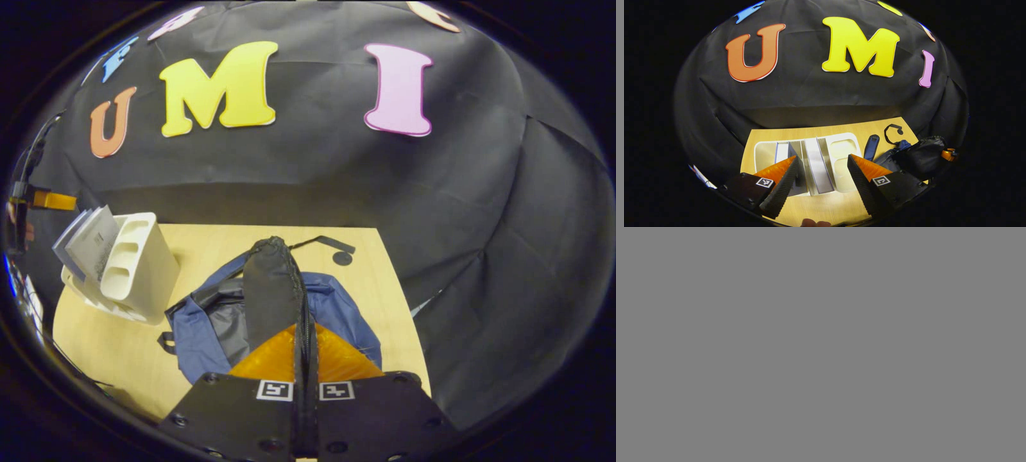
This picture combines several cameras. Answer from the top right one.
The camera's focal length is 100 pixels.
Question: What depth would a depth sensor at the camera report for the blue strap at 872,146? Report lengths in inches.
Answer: 18.2

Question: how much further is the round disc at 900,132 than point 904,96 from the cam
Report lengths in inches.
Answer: 4.0

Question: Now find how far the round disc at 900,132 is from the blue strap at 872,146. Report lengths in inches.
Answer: 11.7

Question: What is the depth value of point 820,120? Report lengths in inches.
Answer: 20.7

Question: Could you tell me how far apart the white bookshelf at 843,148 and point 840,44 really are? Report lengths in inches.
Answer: 15.1

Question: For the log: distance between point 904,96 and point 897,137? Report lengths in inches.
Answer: 11.8

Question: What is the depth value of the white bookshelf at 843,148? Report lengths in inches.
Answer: 11.3

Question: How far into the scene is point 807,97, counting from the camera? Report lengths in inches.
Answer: 15.8

